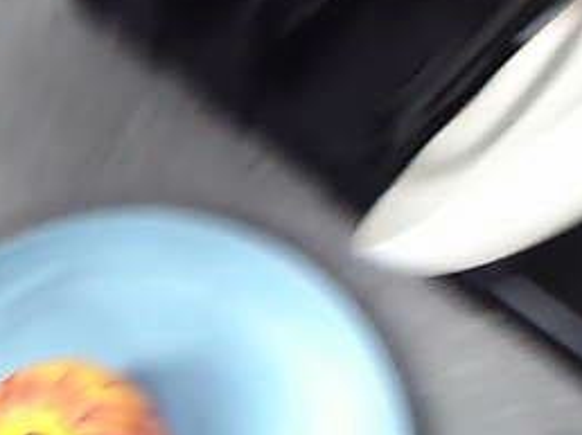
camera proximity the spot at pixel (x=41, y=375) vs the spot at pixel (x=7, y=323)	The spot at pixel (x=41, y=375).
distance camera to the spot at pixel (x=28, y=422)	30 cm.
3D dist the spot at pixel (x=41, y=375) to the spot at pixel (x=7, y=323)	8 cm.
